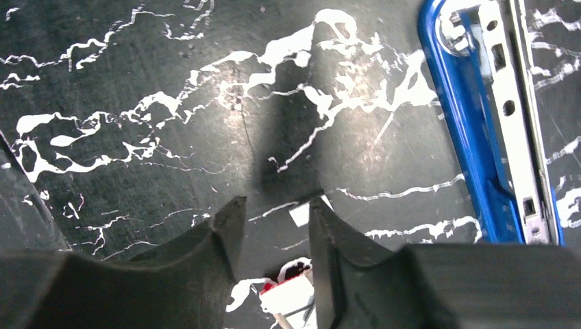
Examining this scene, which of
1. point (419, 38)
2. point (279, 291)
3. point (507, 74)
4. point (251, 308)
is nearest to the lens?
point (507, 74)

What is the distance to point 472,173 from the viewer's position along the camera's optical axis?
16.4cm

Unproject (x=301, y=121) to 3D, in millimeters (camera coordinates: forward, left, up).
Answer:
(167, -6, 26)

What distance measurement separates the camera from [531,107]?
5.10 inches

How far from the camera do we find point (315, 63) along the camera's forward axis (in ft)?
0.51

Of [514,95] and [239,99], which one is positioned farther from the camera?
[239,99]

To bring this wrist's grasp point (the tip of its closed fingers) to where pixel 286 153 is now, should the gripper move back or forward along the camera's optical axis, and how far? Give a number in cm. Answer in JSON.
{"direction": "forward", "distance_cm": 2.4}

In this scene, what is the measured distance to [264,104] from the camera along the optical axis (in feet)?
0.54

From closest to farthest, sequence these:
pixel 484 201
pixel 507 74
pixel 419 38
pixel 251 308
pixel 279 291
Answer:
pixel 507 74 → pixel 419 38 → pixel 484 201 → pixel 279 291 → pixel 251 308

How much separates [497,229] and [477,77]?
95mm

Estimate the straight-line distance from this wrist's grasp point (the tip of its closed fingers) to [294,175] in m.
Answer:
0.03

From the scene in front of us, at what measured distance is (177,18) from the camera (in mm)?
151

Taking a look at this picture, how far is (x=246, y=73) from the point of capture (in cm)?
15.9

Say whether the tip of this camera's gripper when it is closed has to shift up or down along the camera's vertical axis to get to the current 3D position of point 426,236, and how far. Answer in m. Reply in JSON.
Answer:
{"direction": "down", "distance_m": 0.026}

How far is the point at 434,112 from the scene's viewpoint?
161 millimetres

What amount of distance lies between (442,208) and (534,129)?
0.07 m

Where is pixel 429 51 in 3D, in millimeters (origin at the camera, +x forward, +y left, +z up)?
(147, -69, 58)

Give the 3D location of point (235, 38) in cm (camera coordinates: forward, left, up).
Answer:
(15.3, 2.9, 6.7)

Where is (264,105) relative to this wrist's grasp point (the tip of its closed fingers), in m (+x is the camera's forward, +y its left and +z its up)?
(0.015, 0.007, 0.052)

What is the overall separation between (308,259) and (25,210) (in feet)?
0.64

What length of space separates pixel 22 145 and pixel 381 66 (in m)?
0.22

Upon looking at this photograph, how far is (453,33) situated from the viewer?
0.14 metres

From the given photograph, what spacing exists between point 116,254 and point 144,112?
0.11 meters

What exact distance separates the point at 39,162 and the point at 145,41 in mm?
106

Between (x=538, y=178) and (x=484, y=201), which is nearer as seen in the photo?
(x=538, y=178)

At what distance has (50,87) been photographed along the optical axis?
6.55 inches
